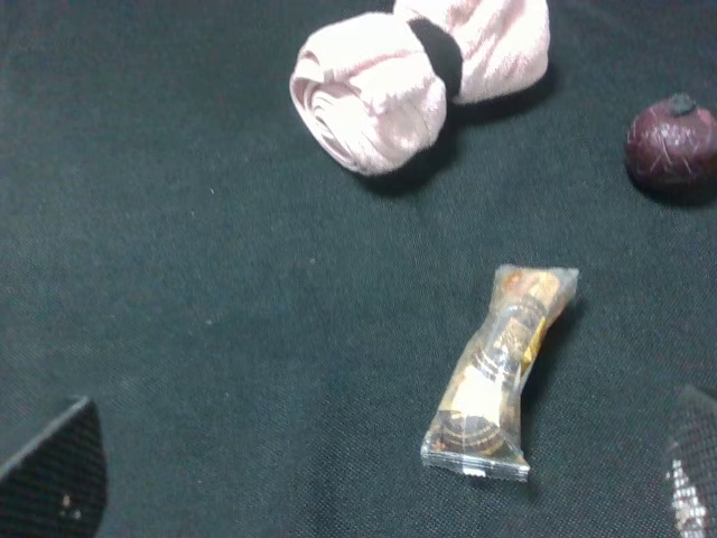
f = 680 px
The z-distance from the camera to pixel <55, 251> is 43.2 centimetres.
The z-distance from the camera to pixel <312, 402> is 38.0 centimetres.
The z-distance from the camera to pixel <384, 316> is 41.0 centimetres.
